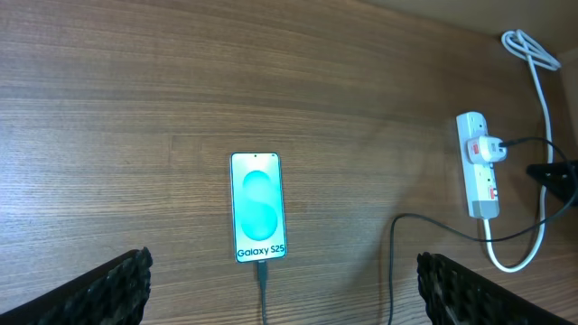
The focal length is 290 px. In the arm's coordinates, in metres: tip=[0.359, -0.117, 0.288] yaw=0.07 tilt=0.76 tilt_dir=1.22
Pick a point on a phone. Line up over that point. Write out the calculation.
Phone: at (259, 239)
Spot straight below the gripper: (203, 238)
Offset right in the picture ~ 0.071 m
Offset up in the picture ~ -0.001 m
Picture right, in the arm's axes = (cos(yaw), sin(yaw)) = (cos(0.07), sin(0.07)) = (0.998, 0.070)
Picture up, in the arm's axes = (-sin(yaw), cos(yaw)) = (-0.070, 0.998)
Move = offset right * picture right + offset up * picture up = 0.071 * (0.998, 0.070) + (-0.001) * (-0.070, 0.998) = (0.071, 0.004) m
New position = tip + move = (0.359, -0.117) + (0.071, 0.004) = (0.430, -0.113) m
Distance to move = sqrt(0.071**2 + 0.004**2) = 0.071 m
Already lined up (within 0.02 m)? 0.071 >= 0.02, so no
